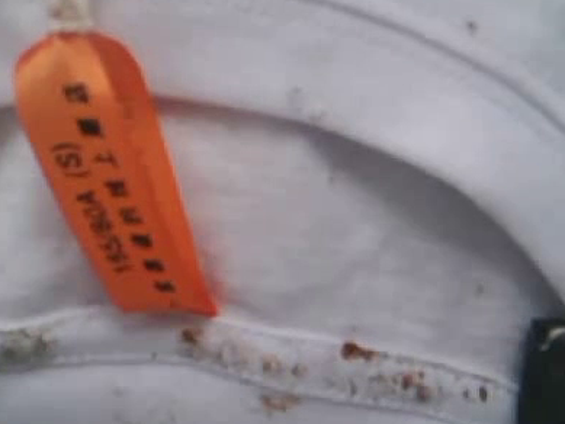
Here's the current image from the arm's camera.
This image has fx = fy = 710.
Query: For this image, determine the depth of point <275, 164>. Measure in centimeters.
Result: 10.8 cm
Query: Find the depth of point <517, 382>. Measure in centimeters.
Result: 12.5 cm
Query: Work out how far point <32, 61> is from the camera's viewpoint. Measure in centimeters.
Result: 8.8 cm
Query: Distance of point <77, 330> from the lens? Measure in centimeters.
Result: 11.9 cm
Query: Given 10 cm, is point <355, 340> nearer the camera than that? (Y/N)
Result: N
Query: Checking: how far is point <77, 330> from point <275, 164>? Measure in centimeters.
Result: 4.4 cm
